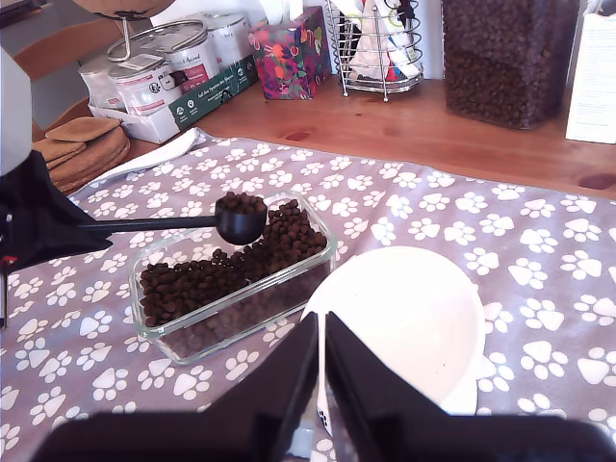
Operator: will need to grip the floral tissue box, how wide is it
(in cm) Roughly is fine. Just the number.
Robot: 14
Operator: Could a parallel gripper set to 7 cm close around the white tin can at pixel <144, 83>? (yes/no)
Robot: No
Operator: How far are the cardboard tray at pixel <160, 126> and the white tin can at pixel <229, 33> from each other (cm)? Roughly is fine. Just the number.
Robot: 23
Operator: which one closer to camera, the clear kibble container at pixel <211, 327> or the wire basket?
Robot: clear kibble container
